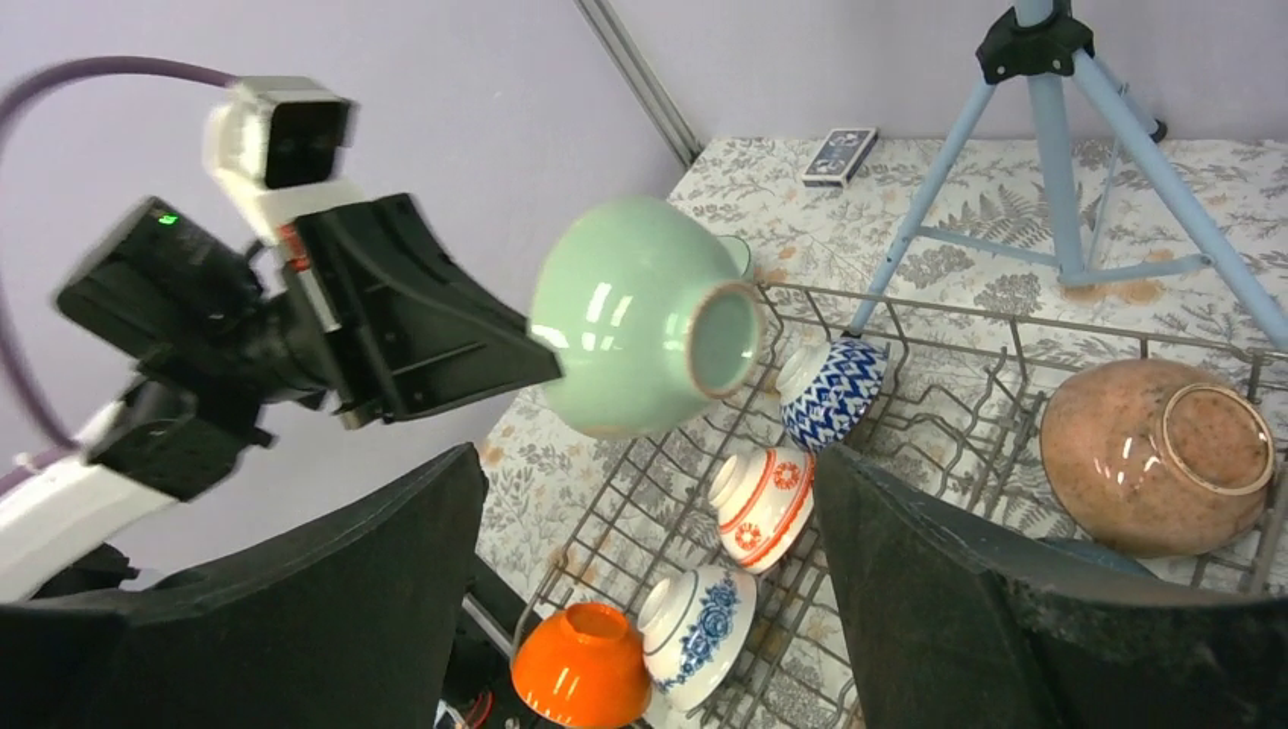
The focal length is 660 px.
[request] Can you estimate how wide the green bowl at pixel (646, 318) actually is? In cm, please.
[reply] Approximately 9.4 cm
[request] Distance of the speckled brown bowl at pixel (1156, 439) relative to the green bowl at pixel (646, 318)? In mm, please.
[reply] Approximately 316 mm
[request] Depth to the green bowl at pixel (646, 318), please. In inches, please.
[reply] Approximately 10.6 in
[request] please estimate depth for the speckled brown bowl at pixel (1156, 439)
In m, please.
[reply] Approximately 0.373 m
